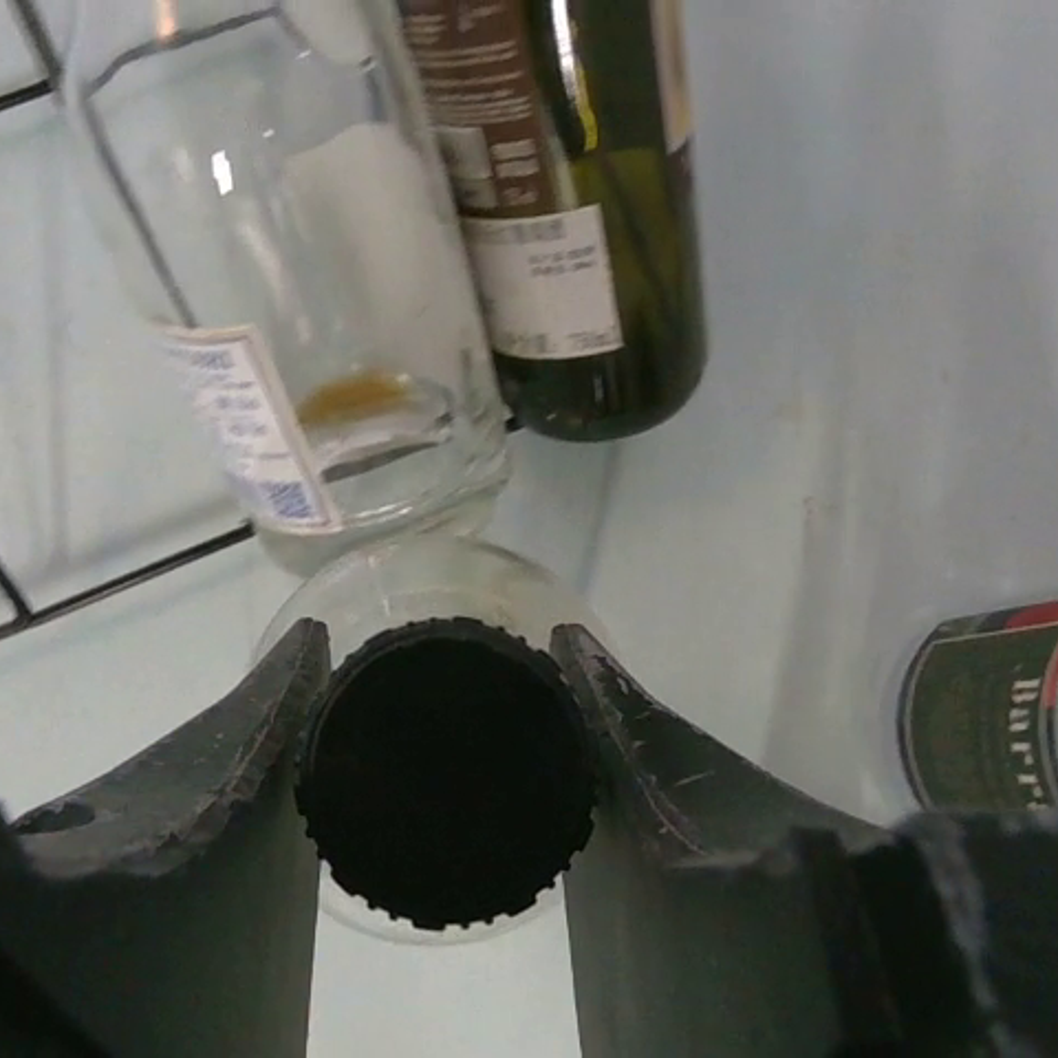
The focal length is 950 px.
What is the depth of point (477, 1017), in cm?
31.7
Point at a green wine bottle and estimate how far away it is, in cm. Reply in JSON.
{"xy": [552, 76], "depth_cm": 24.1}
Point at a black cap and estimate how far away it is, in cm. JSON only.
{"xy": [448, 772], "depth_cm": 10.4}
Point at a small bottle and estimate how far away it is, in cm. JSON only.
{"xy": [241, 100], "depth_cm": 23.7}
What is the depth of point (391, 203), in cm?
25.4
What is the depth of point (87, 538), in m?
0.344
